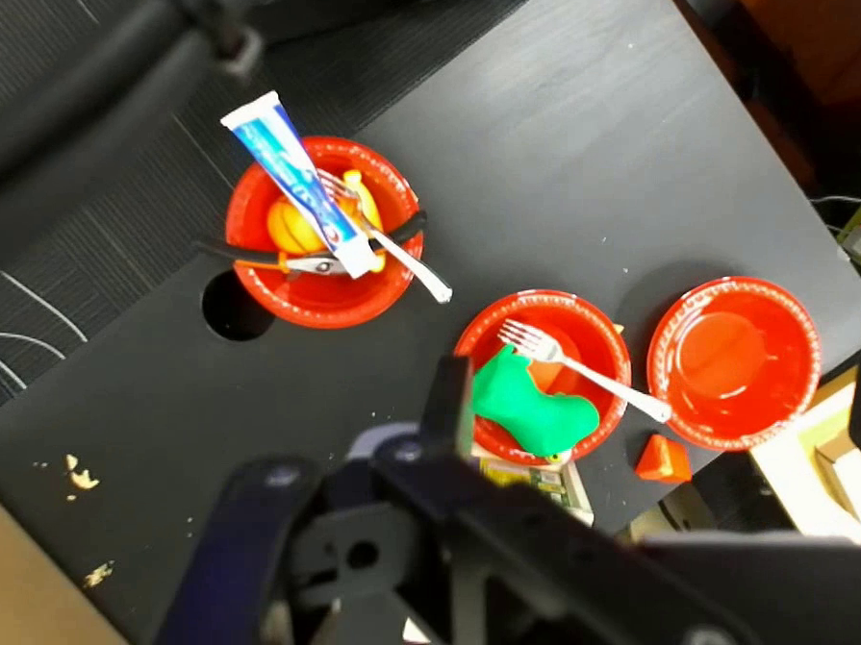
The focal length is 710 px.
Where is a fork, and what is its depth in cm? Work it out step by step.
Position in the image: (536, 345)
Endpoints: (501, 327), (671, 412)
Apparent span = sqrt((671 - 501)^2 + (412 - 327)^2) = 190 px
Real span ≈ 17.9 cm
Depth = focal length * real span / apparent span = 710 * 17.9 / 190 = 66.9 cm
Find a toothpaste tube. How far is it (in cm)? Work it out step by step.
Position in the image: (258, 122)
Endpoints: (246, 103), (356, 277)
Apparent span = sqrt((356 - 246)^2 + (277 - 103)^2) = 206 px
Real span ≈ 17.3 cm
Depth = focal length * real span / apparent span = 710 * 17.3 / 206 = 59.6 cm
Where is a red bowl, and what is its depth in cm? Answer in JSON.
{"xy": [326, 302], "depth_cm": 66.7}
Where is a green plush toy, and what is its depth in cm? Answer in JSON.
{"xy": [548, 422], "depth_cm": 65.5}
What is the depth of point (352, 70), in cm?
136.6
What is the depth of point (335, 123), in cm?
137.9
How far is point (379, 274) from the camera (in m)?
0.67
